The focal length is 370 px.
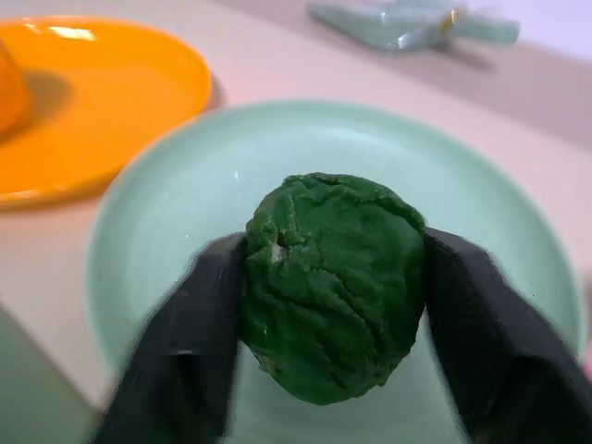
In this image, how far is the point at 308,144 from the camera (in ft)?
0.693

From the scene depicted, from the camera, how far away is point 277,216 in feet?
0.286

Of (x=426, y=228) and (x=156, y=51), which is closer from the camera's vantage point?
(x=426, y=228)

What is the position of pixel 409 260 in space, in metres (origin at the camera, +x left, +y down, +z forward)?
(-0.027, 0.009, 0.084)

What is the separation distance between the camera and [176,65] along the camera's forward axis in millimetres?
260

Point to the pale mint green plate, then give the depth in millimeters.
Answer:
[184,194], 175 millimeters

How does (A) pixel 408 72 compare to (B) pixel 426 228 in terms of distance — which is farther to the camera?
(A) pixel 408 72

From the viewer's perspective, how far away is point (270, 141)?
0.685 ft

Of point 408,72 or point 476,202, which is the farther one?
point 408,72

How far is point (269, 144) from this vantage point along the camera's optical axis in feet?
0.679

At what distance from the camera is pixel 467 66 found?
33.1 cm

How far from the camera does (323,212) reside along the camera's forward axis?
3.42 inches

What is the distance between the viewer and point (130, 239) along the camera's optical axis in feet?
0.498

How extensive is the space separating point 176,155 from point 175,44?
4.99 inches

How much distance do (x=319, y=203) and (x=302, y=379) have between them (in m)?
0.040

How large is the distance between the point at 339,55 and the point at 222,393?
31.8 cm

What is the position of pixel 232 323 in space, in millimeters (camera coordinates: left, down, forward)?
(12, 22, 78)

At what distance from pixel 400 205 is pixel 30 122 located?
22.6 cm
